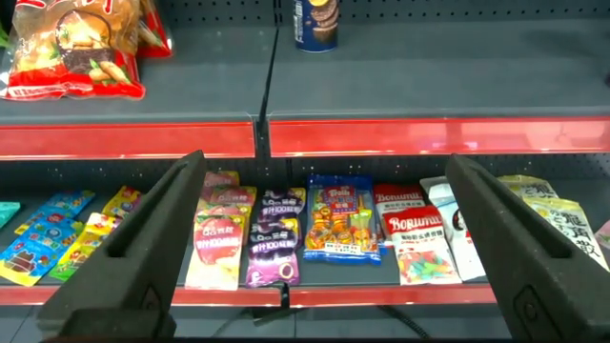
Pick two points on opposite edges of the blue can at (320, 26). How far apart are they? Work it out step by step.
Actual size ≈ 6.1 cm
Opposite edges: (294, 26), (336, 26)
Apparent size = 336 - 294 = 42 px
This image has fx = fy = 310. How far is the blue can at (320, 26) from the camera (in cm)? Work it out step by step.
Distance from the camera = focal length * actual size / apparent size = 310 * 6.1 / 42 = 45.0 cm
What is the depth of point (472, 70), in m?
0.412
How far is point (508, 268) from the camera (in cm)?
9.4
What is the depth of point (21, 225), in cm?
73.2
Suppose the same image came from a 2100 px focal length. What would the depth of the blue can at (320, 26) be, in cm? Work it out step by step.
Distance from the camera = focal length * actual size / apparent size = 2100 * 6.1 / 42 = 305.0 cm
